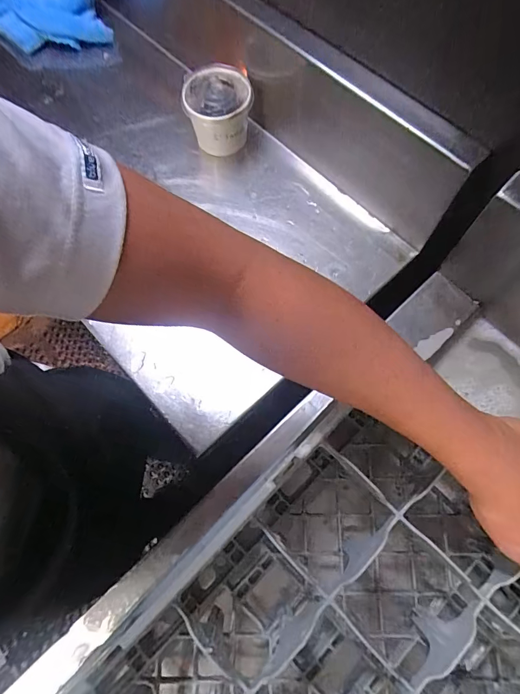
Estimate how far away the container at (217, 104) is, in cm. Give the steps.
Edge pixels: (217, 63), (217, 157)
True size ~ 13.8 cm
Size in the image = 157 - 63 = 94 px
Focal length ~ 390 px
Depth = focal length * true size / size in the image = 390 * 13.8 / 94 = 57.3 cm
